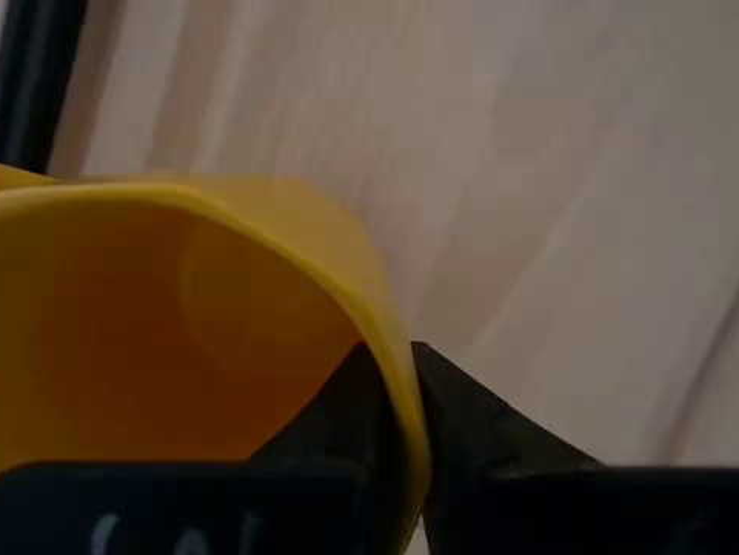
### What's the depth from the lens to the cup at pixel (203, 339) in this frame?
roughly 15.5 centimeters

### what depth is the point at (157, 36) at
roughly 18.1 centimeters

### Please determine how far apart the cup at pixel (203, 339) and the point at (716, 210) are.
roughly 17.5 centimeters

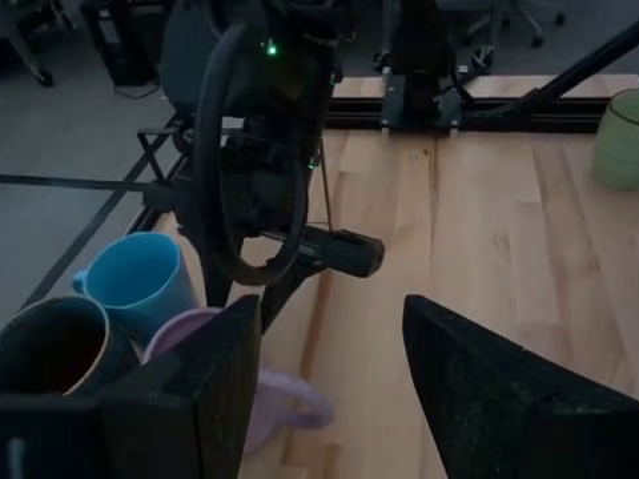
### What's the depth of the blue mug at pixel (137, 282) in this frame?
roughly 41.2 centimeters

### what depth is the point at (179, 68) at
roughly 21.8 centimeters

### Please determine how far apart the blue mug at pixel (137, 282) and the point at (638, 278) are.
roughly 53.5 centimeters

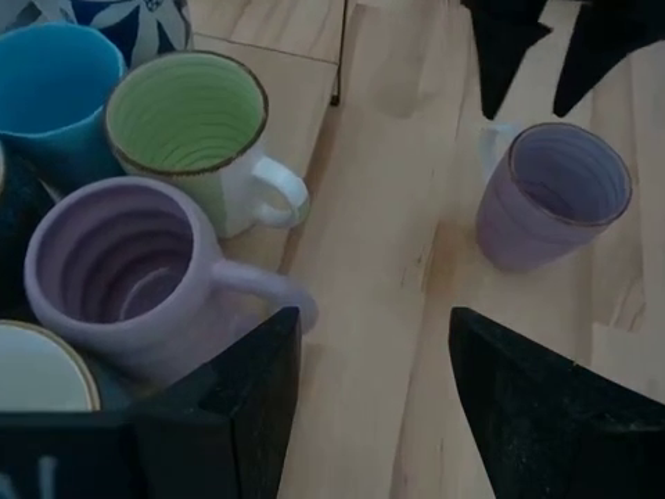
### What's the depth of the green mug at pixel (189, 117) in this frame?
roughly 27.5 centimeters

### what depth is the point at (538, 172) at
roughly 35.9 centimeters

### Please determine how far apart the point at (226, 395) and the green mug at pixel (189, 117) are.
roughly 24.4 centimeters

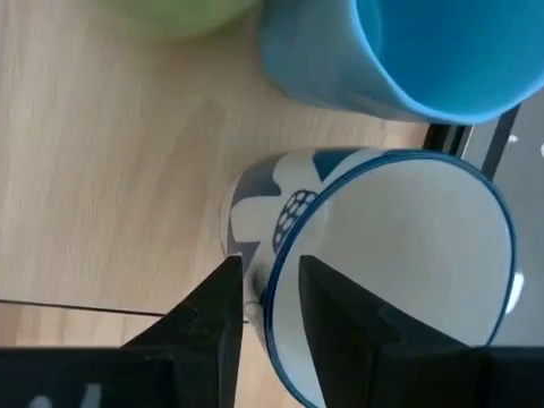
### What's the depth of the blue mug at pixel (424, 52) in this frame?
roughly 16.5 centimeters

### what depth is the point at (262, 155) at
roughly 20.6 centimeters

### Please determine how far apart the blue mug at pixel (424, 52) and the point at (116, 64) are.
roughly 14.0 centimeters

